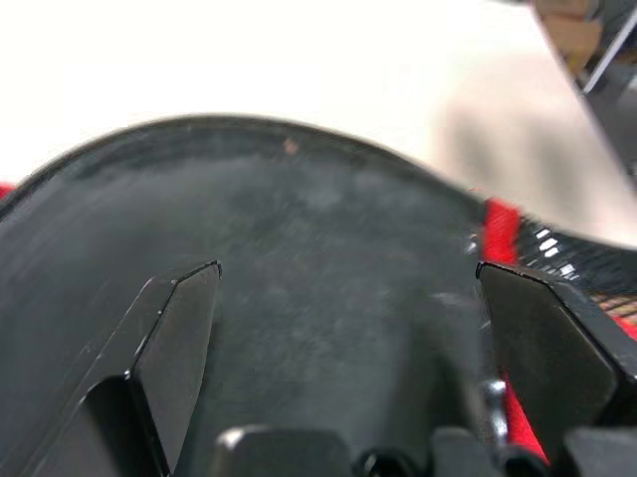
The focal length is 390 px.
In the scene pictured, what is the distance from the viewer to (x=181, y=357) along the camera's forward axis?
76 millimetres

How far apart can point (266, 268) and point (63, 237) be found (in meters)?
0.066

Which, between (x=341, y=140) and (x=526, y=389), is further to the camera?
(x=341, y=140)

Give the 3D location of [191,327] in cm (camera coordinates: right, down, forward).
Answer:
(-2.6, 1.8, 8.3)

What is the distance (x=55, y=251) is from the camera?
122 mm

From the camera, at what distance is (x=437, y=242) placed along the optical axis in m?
0.148

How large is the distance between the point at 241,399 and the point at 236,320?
0.024m

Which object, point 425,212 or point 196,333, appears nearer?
point 196,333

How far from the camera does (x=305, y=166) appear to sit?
6.60 inches

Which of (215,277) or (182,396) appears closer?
(182,396)

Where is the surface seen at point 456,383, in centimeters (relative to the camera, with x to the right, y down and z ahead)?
(3.8, 3.9, 10.7)

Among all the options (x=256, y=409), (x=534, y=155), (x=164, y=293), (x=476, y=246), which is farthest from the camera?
(x=534, y=155)

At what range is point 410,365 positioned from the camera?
11.3 cm

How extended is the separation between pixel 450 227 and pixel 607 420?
0.097 meters

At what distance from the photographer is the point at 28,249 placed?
0.119 meters

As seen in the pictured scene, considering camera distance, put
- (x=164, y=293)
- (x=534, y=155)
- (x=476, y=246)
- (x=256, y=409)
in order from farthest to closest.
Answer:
(x=534, y=155) → (x=476, y=246) → (x=256, y=409) → (x=164, y=293)

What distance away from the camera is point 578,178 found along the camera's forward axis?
23.9 centimetres

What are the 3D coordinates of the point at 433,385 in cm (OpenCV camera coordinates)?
(3.2, 4.0, 10.7)

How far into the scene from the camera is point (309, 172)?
6.56 inches

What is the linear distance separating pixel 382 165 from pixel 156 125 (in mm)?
97

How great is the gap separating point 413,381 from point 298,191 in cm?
8.6

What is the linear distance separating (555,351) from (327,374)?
59mm

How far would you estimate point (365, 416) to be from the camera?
103mm
